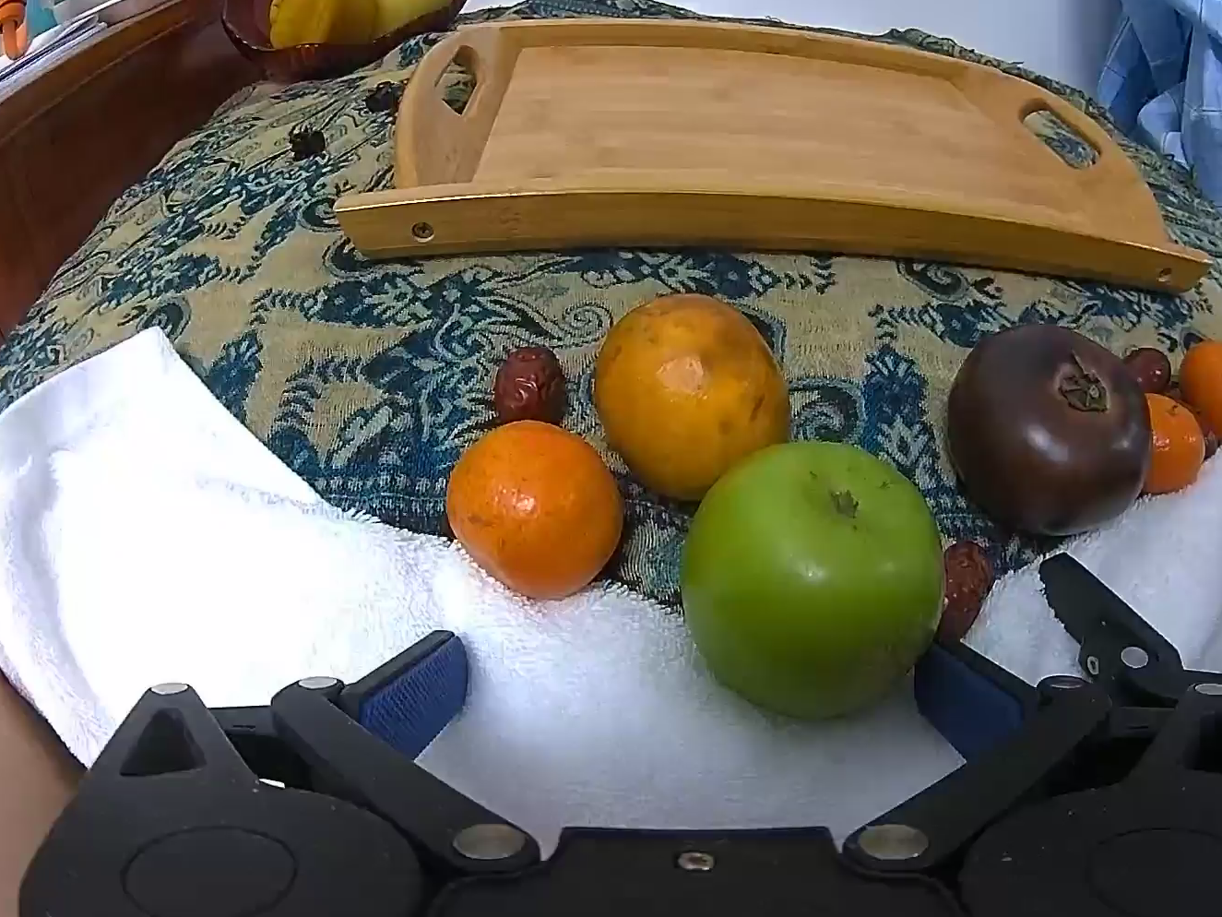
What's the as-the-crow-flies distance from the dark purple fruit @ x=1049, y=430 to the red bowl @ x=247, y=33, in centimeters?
59.2
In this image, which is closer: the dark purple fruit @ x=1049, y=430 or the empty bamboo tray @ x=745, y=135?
dark purple fruit
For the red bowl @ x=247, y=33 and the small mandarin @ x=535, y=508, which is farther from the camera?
red bowl
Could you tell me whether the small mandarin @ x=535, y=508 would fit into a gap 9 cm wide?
Yes
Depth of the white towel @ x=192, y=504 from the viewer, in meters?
0.150
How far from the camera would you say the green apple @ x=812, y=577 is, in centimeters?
12.5
